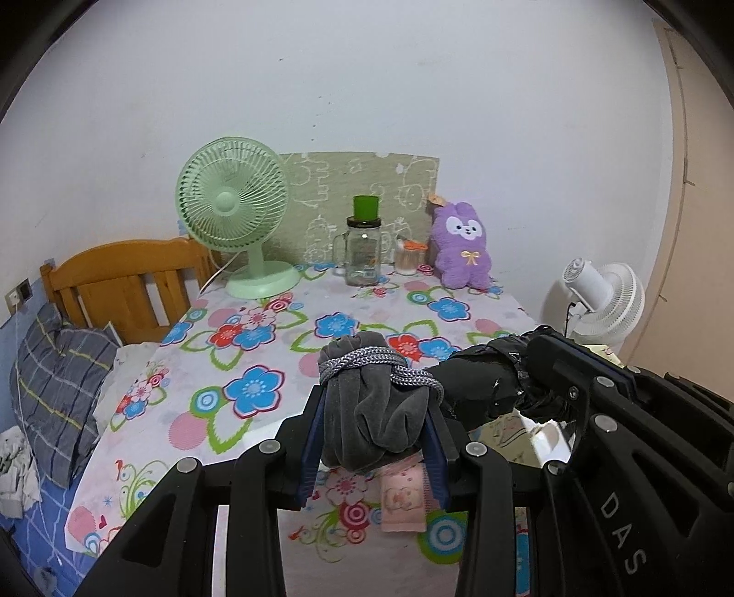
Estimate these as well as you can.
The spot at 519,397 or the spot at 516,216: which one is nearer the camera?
The spot at 519,397
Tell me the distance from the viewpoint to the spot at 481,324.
Approx. 49 cm
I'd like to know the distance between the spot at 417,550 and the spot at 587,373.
Approx. 21 cm
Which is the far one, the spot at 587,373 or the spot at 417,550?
The spot at 417,550
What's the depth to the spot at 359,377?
Approx. 11 cm
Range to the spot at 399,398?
Approx. 11 cm
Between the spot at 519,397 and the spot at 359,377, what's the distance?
Approx. 8 cm
